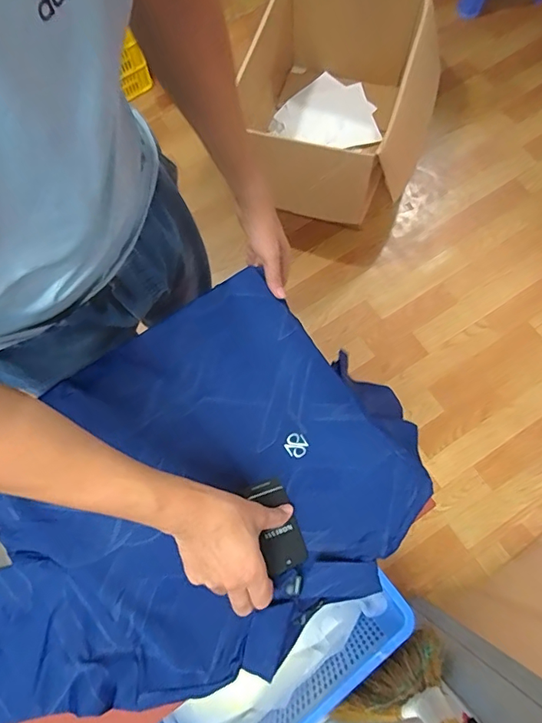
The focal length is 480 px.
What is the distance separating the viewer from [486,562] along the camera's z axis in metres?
1.27

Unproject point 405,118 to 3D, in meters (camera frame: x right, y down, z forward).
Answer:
(0.431, -0.778, 1.540)

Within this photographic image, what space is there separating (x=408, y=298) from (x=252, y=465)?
1.06 m

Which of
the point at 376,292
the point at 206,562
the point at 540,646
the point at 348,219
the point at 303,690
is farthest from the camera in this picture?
the point at 376,292

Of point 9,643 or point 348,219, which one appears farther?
point 348,219

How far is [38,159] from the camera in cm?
29.8

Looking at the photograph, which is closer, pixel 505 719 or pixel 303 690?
pixel 505 719

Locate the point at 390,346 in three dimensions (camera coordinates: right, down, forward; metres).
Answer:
(0.359, -0.045, 1.445)

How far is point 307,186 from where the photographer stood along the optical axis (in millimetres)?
1308

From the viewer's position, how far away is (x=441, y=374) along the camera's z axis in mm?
1403

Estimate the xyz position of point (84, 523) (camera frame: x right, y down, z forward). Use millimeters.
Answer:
(-220, 191, 569)

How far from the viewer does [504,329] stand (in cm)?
146.1

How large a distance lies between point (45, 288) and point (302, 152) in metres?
1.04

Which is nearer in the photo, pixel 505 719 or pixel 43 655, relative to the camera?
pixel 43 655

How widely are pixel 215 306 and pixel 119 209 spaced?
24.9 centimetres

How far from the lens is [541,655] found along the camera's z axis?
2.756 feet

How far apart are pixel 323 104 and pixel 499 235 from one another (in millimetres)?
779

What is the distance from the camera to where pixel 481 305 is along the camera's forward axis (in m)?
1.49

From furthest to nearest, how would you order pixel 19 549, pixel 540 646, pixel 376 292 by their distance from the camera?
pixel 376 292 → pixel 540 646 → pixel 19 549

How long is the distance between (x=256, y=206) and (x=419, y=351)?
953 millimetres

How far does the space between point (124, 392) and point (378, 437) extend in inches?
12.94

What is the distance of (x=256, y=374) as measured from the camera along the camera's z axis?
63.1 cm

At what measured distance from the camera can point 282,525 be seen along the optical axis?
562 millimetres
